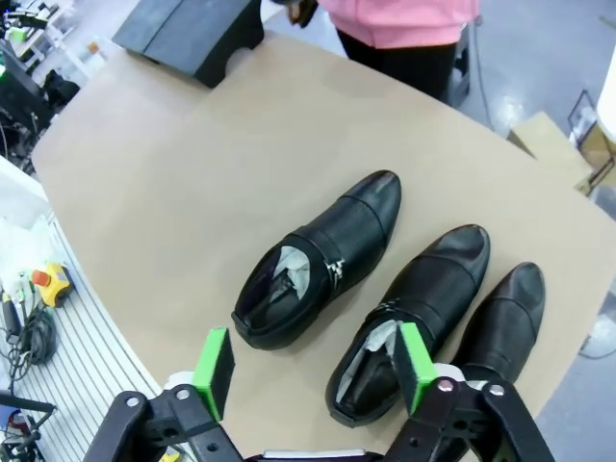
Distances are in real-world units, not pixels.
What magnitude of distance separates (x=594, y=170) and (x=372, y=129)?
1165 mm

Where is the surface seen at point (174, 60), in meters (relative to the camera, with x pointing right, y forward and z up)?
(-0.260, 0.587, 0.350)

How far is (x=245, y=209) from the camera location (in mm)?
503

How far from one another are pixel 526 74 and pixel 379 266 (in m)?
1.77

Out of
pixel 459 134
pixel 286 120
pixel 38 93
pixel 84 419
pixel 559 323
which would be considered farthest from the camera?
pixel 38 93

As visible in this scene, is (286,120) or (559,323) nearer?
(559,323)

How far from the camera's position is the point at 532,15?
161.5 cm

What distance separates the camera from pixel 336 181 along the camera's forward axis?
48.5 centimetres

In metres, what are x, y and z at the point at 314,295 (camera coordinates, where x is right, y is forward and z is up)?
(0.006, 0.360, -0.058)

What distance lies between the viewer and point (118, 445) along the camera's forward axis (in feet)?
0.24

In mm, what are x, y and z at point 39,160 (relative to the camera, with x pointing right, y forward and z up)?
(-705, 710, 208)

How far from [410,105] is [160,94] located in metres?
0.51

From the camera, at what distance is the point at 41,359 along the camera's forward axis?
2.095ft

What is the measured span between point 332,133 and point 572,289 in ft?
1.35

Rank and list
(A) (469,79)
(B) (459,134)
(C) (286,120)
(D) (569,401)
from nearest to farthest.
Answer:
1. (B) (459,134)
2. (C) (286,120)
3. (D) (569,401)
4. (A) (469,79)

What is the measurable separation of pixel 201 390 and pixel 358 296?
33.7 cm

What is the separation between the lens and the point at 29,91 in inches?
73.99

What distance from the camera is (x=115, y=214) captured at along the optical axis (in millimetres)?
566

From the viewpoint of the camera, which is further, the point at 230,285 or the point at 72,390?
the point at 72,390

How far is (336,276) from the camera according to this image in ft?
1.20

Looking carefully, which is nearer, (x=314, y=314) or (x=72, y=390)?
(x=314, y=314)

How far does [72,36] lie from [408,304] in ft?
14.40

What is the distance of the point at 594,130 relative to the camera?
1022mm
